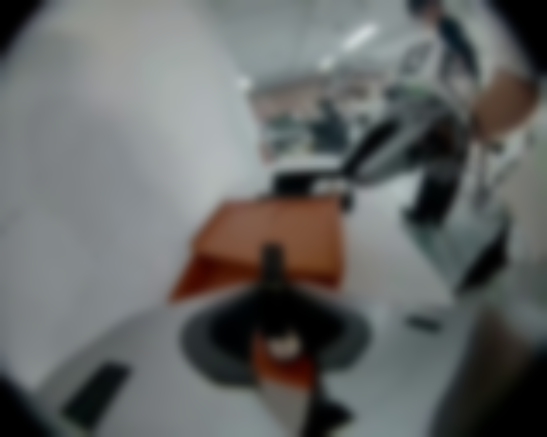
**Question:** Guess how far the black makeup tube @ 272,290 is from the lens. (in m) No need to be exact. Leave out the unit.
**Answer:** 0.09

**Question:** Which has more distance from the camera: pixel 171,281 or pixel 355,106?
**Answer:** pixel 355,106

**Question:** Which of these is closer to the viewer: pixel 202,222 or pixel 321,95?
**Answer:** pixel 202,222

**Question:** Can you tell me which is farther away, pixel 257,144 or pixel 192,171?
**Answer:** pixel 257,144

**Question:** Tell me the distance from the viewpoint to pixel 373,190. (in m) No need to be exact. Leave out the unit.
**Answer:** 0.32

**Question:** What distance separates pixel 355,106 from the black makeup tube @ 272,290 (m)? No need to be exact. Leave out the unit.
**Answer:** 5.62

